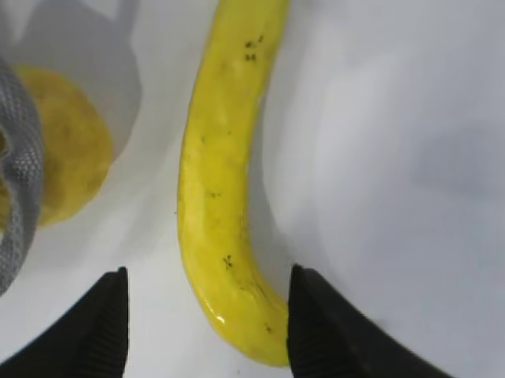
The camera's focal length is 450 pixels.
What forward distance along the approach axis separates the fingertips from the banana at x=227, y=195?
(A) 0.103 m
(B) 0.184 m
A
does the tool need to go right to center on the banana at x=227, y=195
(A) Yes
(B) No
A
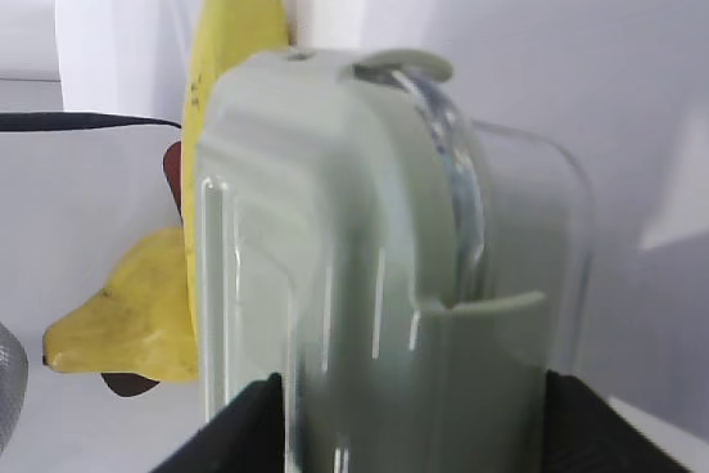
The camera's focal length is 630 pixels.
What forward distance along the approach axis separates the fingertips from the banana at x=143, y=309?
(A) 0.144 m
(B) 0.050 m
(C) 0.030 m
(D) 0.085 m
A
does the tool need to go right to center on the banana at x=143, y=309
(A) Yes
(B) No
B
